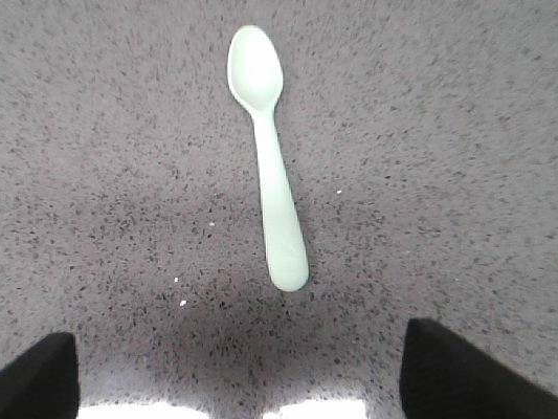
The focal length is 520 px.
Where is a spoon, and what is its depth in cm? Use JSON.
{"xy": [254, 70], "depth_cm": 30.4}
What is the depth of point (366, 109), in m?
0.310
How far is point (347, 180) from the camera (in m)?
0.300
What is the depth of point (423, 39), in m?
0.322
